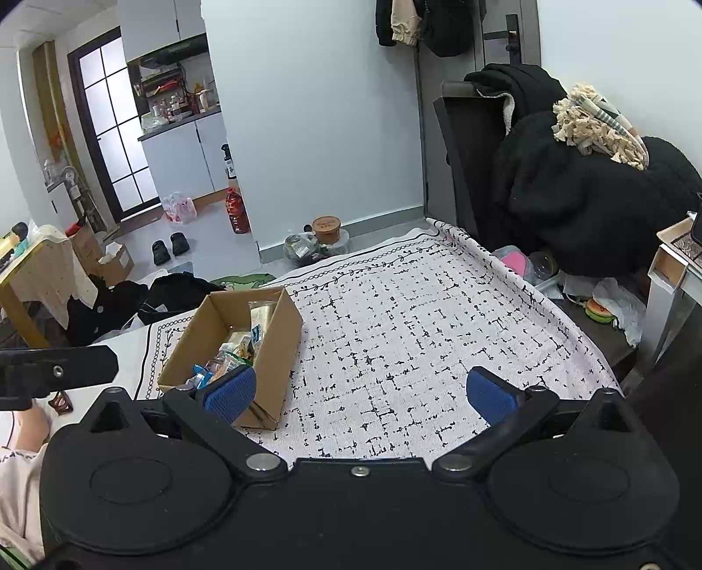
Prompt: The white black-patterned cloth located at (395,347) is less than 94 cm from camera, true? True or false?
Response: true

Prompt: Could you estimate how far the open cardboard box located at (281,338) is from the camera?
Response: 45.3 cm

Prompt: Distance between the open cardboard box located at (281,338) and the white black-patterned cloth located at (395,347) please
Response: 17.1 cm

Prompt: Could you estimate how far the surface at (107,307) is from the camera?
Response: 121.6 cm

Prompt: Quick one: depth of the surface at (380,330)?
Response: 52.5 cm

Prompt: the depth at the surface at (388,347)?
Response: 49.7 cm

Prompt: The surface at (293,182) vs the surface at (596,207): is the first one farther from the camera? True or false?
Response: true

